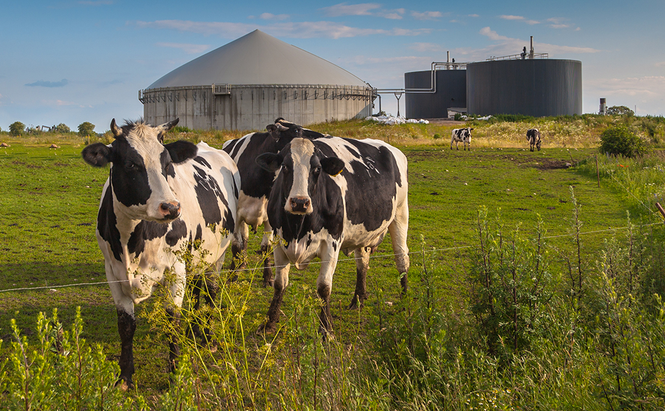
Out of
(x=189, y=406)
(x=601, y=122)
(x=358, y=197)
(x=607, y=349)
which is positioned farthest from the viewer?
(x=601, y=122)

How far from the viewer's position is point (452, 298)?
662 cm

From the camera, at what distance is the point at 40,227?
37.0 ft

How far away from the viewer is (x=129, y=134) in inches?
180

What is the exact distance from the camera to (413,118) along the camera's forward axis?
6675cm

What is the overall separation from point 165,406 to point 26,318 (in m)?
4.61

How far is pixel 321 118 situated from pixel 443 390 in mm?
48649

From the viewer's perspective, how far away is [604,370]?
3.67 meters

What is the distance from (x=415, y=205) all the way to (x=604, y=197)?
502cm

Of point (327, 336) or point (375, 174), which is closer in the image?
point (327, 336)

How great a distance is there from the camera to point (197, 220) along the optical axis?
5484 mm

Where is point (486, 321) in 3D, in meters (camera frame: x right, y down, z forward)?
(1.21, 0.92, 4.49)

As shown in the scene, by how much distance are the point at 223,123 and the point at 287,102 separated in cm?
593

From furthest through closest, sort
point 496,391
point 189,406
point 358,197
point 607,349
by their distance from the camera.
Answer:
point 358,197
point 607,349
point 496,391
point 189,406

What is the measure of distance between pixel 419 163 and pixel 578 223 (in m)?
16.9

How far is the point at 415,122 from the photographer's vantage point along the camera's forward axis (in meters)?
48.3

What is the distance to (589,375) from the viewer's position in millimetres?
3695

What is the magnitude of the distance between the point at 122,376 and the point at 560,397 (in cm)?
342

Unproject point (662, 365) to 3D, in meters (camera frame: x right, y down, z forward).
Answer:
(1.90, 0.92, 3.27)

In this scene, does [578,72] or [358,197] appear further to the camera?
[578,72]

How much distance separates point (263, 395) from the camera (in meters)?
3.49

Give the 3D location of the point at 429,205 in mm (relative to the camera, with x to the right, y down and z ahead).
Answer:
(2437, 0, 14281)

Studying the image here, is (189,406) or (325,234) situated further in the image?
(325,234)
